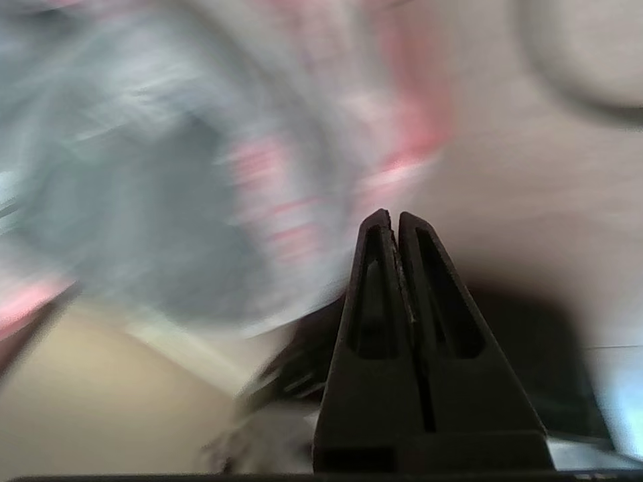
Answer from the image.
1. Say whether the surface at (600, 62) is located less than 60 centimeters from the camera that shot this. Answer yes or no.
Yes.
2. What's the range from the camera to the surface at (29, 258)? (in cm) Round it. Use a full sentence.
The surface at (29, 258) has a depth from the camera of 31 centimeters.
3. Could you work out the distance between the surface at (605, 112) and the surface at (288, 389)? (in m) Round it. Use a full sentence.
The surface at (605, 112) and the surface at (288, 389) sit about 0.43 meters from each other.
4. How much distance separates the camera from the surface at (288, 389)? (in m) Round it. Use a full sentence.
From the lens, the surface at (288, 389) is about 0.48 meters away.
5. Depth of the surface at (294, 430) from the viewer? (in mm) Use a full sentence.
The surface at (294, 430) is at a depth of 475 millimeters.
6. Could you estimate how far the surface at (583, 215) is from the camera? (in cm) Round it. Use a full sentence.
The camera is separated from the surface at (583, 215) by 48 centimeters.
